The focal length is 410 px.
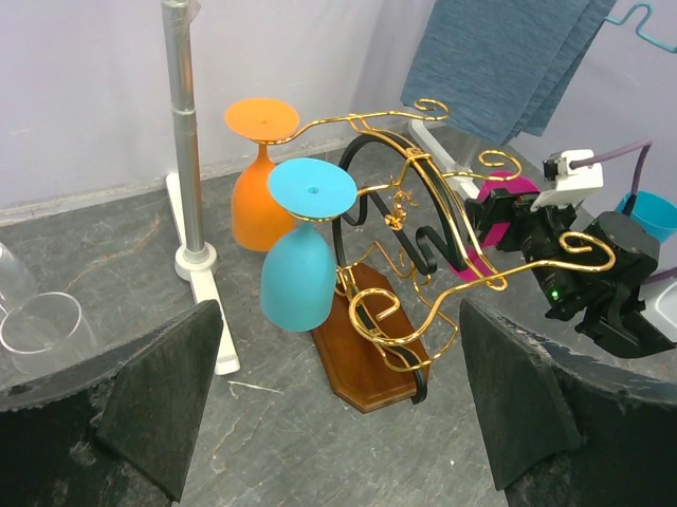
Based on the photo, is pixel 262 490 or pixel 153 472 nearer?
pixel 153 472

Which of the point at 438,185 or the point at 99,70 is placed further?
the point at 99,70

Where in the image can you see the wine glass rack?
(413, 275)

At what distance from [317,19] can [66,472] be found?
2.228 ft

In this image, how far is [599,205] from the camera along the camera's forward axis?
847 millimetres

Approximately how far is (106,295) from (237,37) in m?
0.404

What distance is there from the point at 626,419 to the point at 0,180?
0.749 metres

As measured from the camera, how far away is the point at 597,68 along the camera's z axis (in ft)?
2.542

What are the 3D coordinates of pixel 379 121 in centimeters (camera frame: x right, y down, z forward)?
(7.1, -27.3, 85.9)

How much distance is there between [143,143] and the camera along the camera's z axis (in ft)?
2.075

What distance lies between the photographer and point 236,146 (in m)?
0.719

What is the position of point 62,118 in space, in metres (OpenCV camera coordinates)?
(-0.384, -0.183, 0.555)

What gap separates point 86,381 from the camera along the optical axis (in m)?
0.079

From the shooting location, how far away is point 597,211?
849 mm

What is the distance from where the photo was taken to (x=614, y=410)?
0.206ft

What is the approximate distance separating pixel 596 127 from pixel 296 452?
80.6 cm

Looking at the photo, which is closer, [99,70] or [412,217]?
[99,70]

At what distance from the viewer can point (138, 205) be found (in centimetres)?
66.6
